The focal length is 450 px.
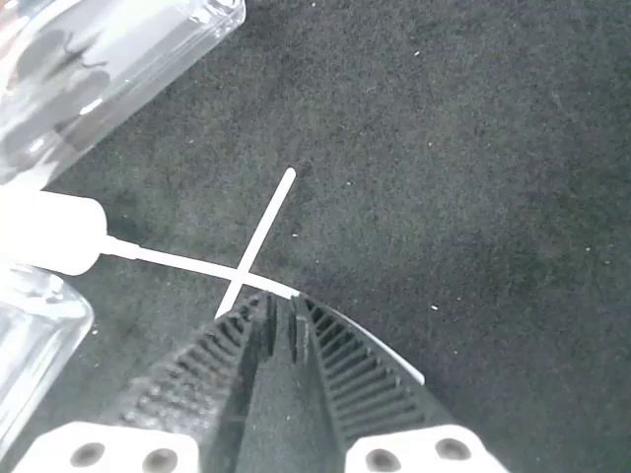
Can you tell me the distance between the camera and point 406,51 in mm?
150

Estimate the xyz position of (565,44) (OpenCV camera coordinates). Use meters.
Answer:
(0.082, -0.060, 0.144)

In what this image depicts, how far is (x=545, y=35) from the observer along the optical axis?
0.145 metres

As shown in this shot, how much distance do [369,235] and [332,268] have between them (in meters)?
0.016

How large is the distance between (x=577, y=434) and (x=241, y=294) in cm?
11.2

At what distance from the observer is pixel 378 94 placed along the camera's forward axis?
0.150m

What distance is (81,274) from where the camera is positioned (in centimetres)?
15.1

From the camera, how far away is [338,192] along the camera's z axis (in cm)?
14.4

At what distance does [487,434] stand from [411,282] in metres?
0.052

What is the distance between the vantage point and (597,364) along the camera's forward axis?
0.136 m

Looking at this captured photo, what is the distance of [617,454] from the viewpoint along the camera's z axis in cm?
13.3

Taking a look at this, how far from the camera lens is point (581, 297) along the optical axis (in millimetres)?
138

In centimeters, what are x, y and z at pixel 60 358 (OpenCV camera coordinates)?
(-8.2, 4.2, 14.8)

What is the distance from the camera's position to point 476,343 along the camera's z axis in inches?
5.45

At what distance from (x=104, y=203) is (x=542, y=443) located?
0.161m

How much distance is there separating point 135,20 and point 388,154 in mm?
100

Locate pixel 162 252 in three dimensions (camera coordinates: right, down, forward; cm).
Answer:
(-4.9, 0.7, 15.0)

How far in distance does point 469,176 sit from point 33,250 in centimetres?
14.2
